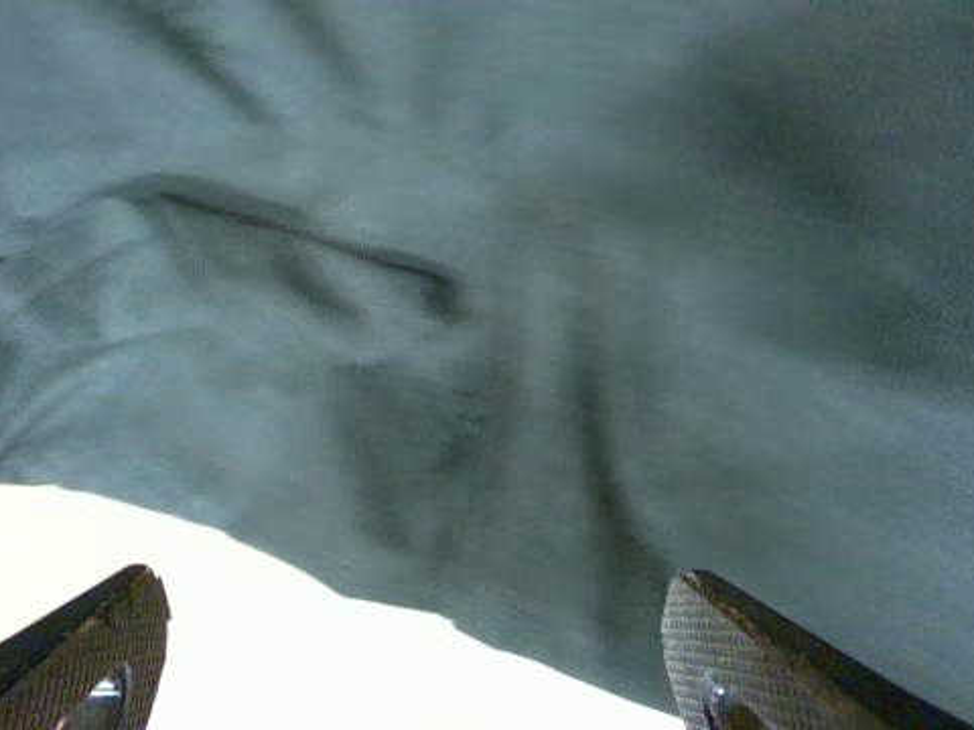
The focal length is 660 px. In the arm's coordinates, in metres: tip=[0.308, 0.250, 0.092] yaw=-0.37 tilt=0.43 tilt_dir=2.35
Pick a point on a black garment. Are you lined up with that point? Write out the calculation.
Black garment: pixel (530, 301)
Going straight down, the gripper lands at: (537, 425)
Offset right in the picture ≈ -0.003 m
Offset up in the picture ≈ 0.031 m
Picture right, in the arm's axes = (cos(yaw), sin(yaw)) = (cos(-0.37), sin(-0.37)) = (0.932, -0.362)
Picture up, in the arm's axes = (-sin(yaw), cos(yaw)) = (0.362, 0.932)
Move = offset right × picture right + offset up × picture up = -0.003 × (0.932, -0.362) + 0.031 × (0.362, 0.932) = (0.008, 0.030) m
Target = tip + move = (0.308, 0.250) + (0.008, 0.030) = (0.316, 0.280) m
Length of the move = √(0.008² + 0.030²) = 0.031 m
Lined up (within 0.02 m)? 0.031 ≥ 0.02, so no
